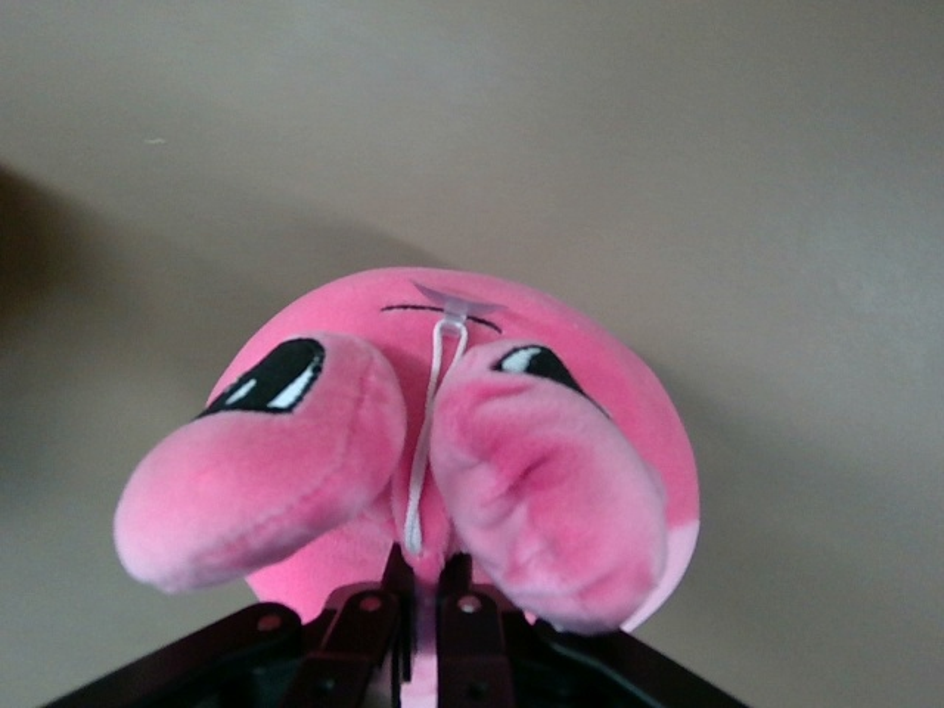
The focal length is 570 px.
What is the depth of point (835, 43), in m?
0.277
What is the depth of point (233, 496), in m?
0.095
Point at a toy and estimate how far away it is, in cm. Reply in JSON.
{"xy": [440, 413], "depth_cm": 11.7}
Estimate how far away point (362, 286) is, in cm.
16.1
